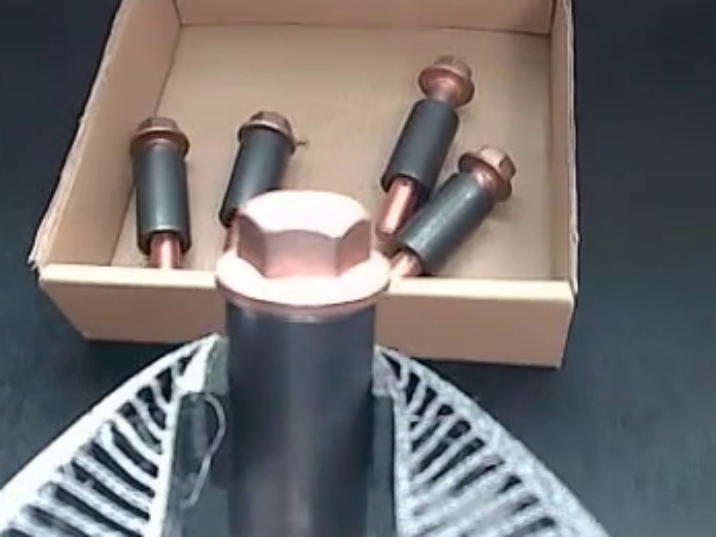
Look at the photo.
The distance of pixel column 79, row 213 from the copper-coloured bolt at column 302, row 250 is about 0.205 m.
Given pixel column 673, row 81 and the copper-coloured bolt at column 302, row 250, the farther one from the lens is pixel column 673, row 81.
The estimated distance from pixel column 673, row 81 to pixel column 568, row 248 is 0.114 m.
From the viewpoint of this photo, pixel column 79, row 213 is 0.300 m away.
